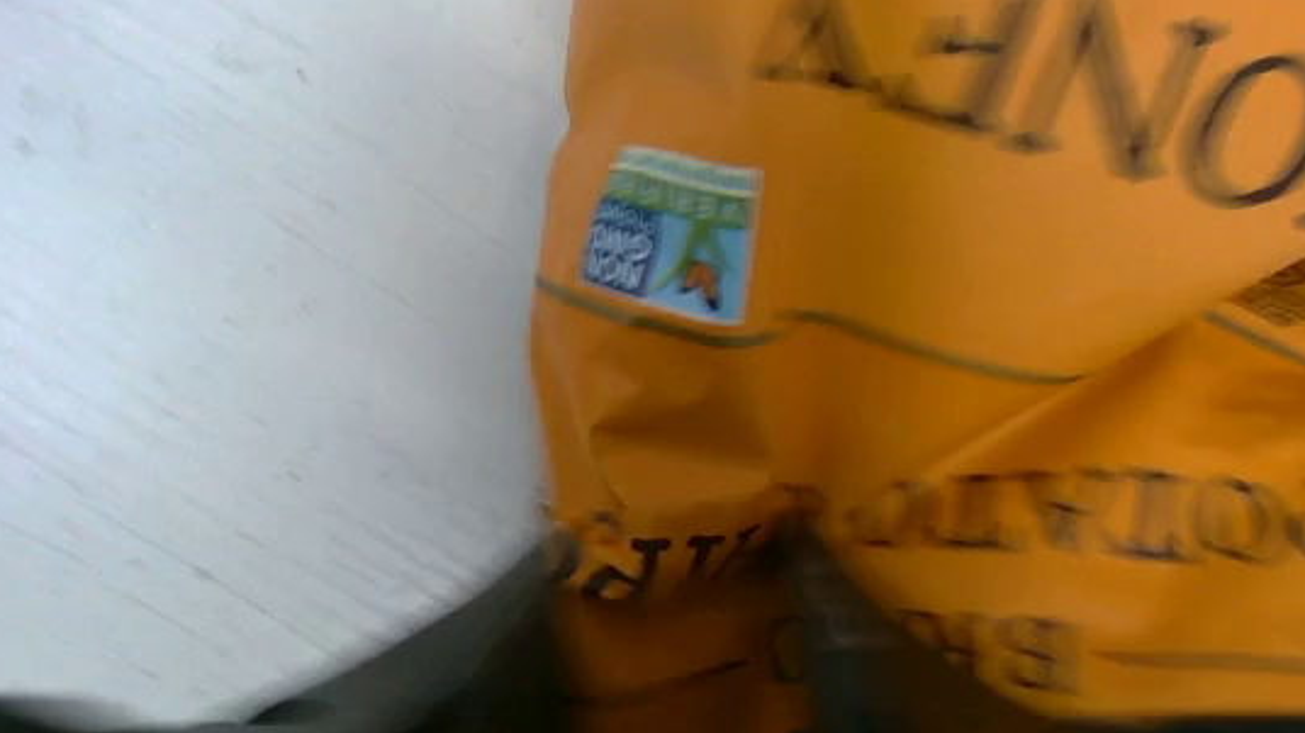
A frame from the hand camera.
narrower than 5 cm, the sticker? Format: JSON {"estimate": true}
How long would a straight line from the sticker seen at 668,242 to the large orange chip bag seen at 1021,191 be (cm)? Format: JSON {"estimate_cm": 4.8}
